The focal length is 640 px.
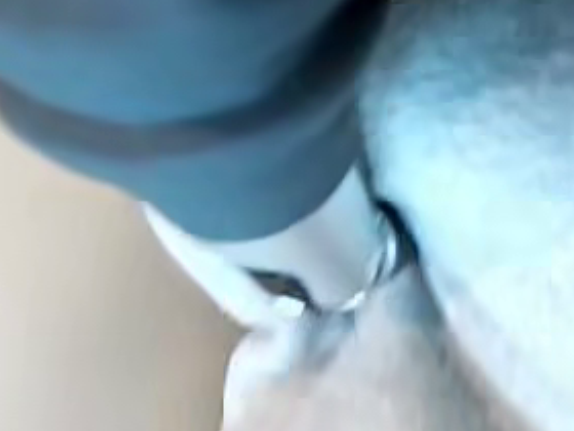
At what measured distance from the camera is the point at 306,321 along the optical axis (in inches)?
3.84

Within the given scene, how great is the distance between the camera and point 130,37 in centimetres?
5.6

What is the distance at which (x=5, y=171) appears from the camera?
15.3 cm

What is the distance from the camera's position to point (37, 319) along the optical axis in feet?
0.323

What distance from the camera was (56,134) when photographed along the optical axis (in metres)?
0.067

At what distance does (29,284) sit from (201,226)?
0.117ft

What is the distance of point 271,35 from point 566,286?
0.151 feet

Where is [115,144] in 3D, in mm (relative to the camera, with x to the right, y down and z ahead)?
(-16, -7, 67)

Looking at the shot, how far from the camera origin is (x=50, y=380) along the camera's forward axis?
9.5 cm

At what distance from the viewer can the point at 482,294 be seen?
0.265 ft

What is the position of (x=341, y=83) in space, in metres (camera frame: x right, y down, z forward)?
(0.006, -0.014, 0.066)

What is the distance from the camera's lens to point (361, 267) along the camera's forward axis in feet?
0.296

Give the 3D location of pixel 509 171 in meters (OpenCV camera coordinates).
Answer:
(0.028, -0.006, 0.077)

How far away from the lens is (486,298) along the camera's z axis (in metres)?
0.080

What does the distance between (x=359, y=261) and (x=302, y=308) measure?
1.2 centimetres

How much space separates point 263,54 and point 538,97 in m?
0.038
